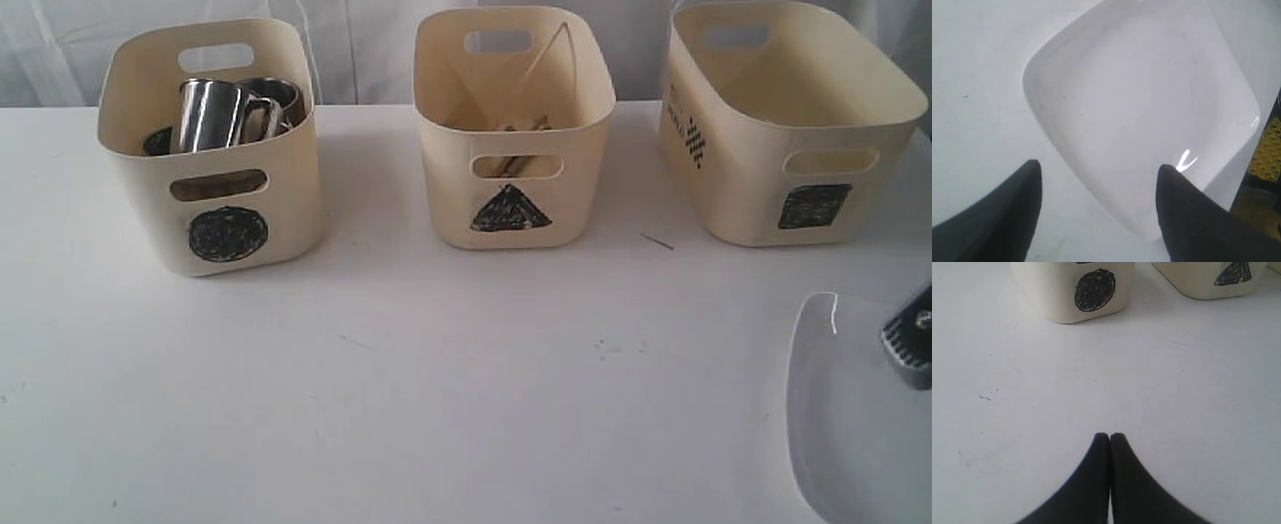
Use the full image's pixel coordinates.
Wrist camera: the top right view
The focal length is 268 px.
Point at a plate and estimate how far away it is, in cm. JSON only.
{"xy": [1150, 98], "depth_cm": 29.8}
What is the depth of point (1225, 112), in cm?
34.1
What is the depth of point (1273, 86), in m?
0.38
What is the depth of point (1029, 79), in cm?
24.6
